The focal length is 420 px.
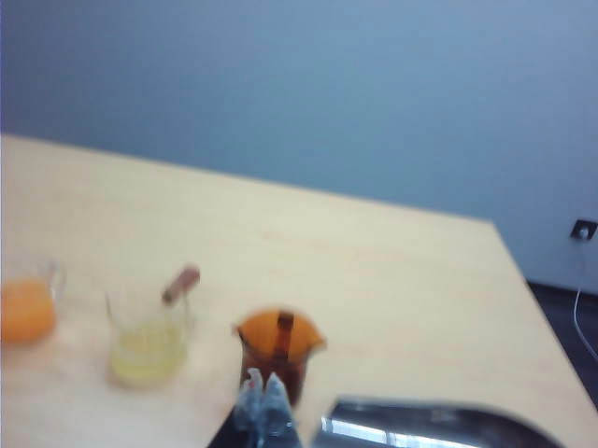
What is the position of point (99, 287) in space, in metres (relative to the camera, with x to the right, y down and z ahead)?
(-0.208, 0.065, 0.433)

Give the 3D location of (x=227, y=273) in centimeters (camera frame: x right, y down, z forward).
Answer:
(-8.8, 5.8, 48.6)

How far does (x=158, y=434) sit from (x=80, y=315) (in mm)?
155

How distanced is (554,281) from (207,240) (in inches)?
75.37

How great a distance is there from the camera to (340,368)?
0.378m

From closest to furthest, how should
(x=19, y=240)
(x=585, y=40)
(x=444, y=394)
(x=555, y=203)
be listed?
(x=444, y=394)
(x=19, y=240)
(x=585, y=40)
(x=555, y=203)

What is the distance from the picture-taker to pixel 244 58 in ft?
5.364

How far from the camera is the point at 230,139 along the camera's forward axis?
178.6cm

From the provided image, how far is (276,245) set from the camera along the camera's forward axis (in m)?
0.558

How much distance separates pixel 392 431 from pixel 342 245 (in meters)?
0.300

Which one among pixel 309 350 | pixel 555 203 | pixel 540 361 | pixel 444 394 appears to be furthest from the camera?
pixel 555 203

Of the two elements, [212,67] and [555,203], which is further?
[555,203]

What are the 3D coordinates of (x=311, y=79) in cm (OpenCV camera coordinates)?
(2.8, -55.4, 164.8)

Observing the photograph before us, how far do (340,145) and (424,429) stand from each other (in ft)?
4.979

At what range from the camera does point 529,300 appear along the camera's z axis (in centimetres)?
52.3

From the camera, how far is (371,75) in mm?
1623

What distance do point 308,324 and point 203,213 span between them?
12.75 inches

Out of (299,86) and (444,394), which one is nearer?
(444,394)

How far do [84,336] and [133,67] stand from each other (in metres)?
1.598

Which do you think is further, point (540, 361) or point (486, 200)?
point (486, 200)

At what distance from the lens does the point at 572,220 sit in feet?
6.003

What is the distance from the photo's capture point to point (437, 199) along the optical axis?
1837 millimetres

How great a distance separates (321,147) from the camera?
5.777ft
